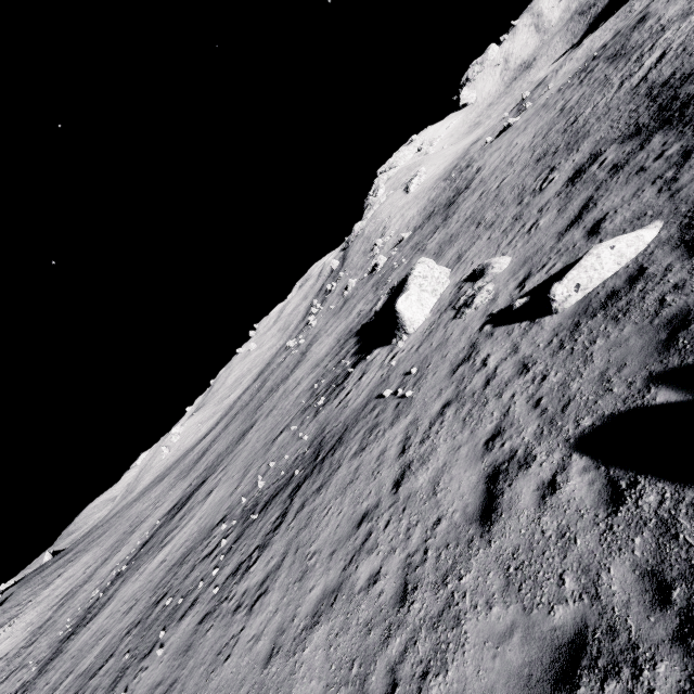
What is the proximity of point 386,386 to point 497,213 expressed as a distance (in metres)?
17.0

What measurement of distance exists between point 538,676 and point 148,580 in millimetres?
24406

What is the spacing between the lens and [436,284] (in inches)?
767

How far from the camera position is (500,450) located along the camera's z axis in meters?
7.46

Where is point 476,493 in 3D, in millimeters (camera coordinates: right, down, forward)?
(2637, 2991, 7062)

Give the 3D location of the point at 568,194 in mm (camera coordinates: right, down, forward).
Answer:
(10150, -6974, 15883)

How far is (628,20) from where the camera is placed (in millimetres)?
44781

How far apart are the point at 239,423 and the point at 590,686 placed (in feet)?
147

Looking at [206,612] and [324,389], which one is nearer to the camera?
[206,612]

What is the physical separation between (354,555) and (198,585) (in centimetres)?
1010

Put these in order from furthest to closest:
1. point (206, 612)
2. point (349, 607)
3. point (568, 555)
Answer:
point (206, 612)
point (349, 607)
point (568, 555)

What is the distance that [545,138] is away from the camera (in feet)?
93.9

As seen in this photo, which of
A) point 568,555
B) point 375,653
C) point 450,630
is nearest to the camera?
point 568,555

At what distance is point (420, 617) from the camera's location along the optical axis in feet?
19.6

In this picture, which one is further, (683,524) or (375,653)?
(375,653)

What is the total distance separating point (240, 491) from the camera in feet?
67.7

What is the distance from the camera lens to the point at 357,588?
761cm

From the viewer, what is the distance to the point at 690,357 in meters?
5.68

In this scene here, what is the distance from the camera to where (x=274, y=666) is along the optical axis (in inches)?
305

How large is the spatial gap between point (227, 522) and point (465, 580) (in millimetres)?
15718

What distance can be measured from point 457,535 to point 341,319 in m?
40.0

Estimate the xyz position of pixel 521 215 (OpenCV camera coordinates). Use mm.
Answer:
(9804, -7422, 19547)

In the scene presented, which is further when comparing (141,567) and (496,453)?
(141,567)
